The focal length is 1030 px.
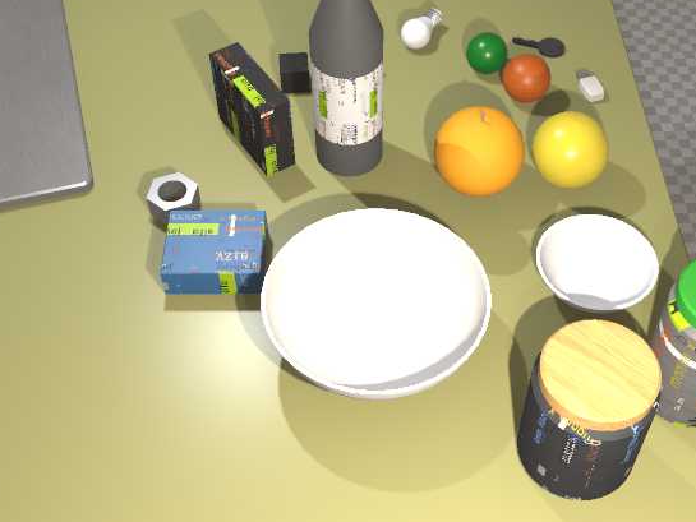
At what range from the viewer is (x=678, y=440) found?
75.1 centimetres

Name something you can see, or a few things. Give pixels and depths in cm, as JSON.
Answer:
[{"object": "bulb", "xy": [420, 28], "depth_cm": 100.3}, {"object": "jar", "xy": [588, 409], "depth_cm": 64.1}, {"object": "bowl", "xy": [376, 303], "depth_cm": 83.0}, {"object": "key", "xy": [544, 46], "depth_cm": 102.0}]

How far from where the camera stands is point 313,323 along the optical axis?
81.5 cm

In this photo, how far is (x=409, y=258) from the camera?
2.743 feet

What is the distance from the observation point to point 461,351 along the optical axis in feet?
2.53

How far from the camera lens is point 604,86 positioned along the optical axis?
0.99m

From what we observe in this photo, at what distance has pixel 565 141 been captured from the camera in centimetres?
85.9

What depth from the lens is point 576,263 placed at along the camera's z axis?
851mm

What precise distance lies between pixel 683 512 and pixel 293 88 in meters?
0.52

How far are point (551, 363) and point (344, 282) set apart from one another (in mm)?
225

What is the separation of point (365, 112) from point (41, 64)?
0.34 metres

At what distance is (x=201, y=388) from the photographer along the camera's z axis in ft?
2.59

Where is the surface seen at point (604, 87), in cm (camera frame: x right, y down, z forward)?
(24.8, -16.8, 98.8)

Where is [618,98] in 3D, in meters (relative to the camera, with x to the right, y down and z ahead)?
(0.259, -0.155, 0.977)
